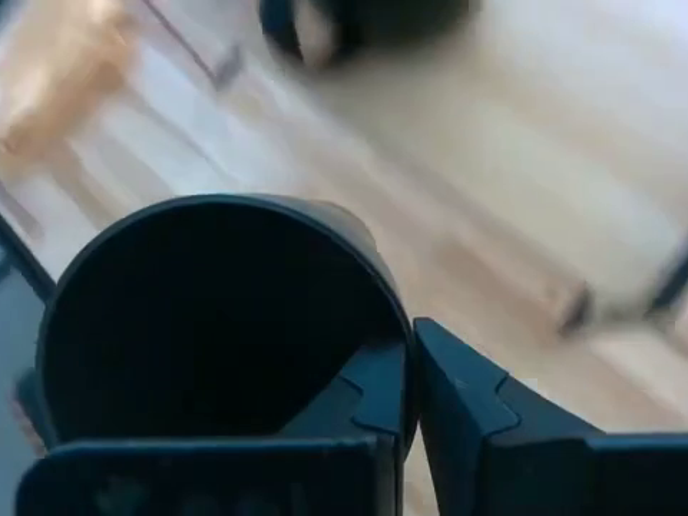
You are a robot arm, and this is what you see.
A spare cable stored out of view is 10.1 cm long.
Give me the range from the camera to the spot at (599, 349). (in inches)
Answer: roughly 12.9 in
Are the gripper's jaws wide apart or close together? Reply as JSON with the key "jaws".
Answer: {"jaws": "close together"}
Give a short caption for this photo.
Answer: Gripper holding a dark cup by its rim
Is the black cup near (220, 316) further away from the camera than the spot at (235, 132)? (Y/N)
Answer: N
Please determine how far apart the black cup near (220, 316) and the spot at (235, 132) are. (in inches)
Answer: roughly 13.1 in
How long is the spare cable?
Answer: 10.1 cm
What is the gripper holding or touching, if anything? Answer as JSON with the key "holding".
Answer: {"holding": "dark cup"}
